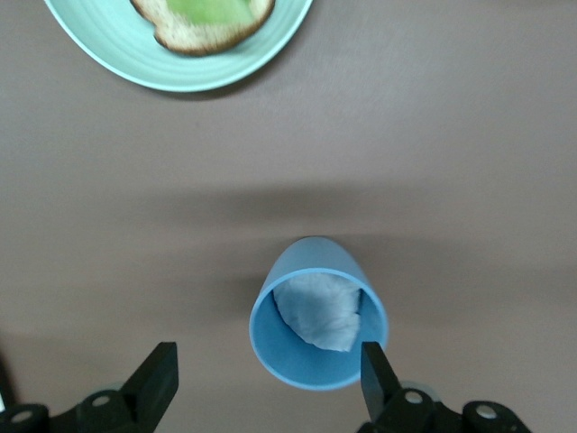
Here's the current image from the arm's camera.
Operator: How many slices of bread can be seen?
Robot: There is one slice of bread in view.
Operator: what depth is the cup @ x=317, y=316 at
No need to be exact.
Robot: The depth is 25cm.
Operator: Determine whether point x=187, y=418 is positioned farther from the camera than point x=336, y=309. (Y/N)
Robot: Y.
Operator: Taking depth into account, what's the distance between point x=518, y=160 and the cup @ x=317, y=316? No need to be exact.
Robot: Roughly 20cm in a straight line.
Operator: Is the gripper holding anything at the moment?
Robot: No, its two black fingers are open and don't appear to be gripping anything.
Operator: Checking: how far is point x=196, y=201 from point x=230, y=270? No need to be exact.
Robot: Around 7cm.
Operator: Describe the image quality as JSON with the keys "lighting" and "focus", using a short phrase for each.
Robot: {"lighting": "soft and fairly even, with faint shadows", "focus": "slightly soft"}
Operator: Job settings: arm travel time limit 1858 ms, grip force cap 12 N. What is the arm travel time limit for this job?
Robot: 1858 ms
